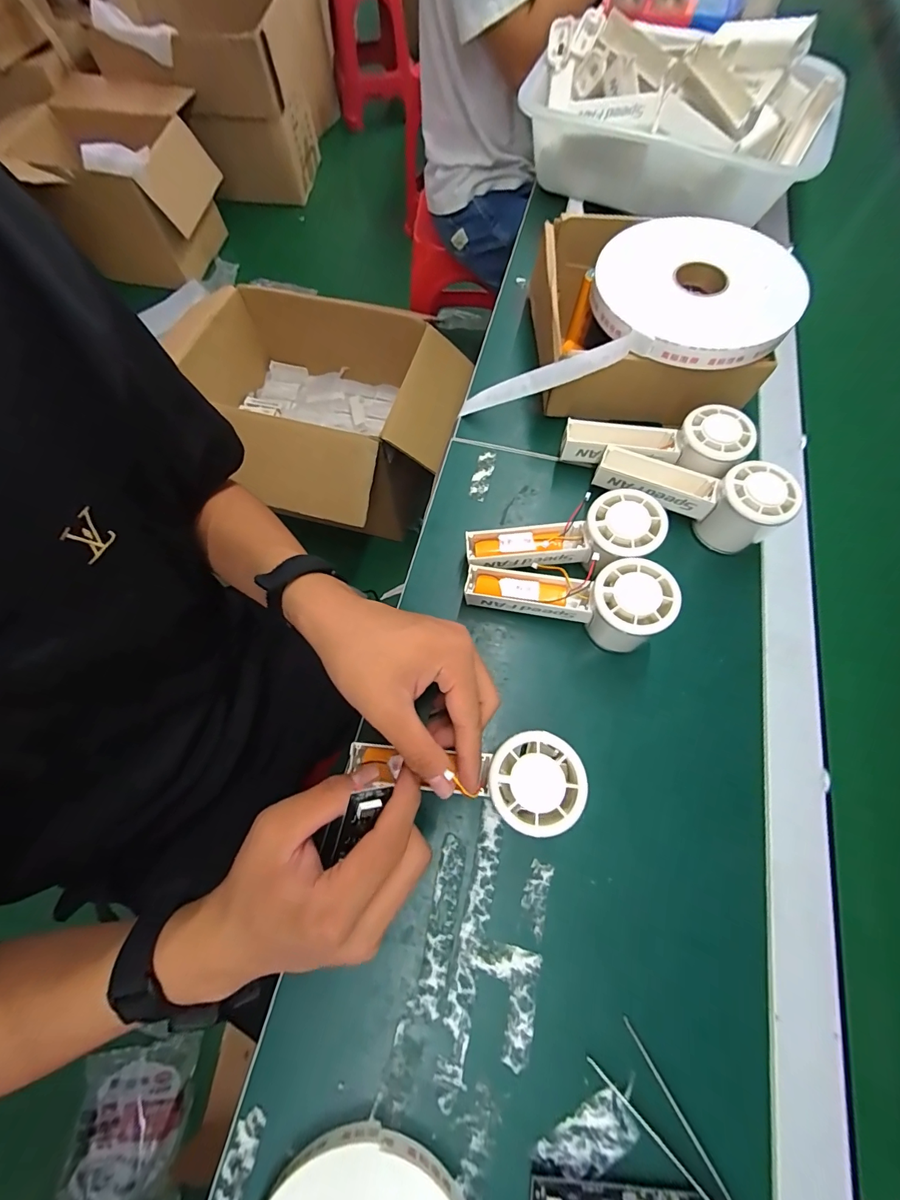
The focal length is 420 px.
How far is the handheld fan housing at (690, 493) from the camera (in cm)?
35.6
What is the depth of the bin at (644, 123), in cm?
50.4
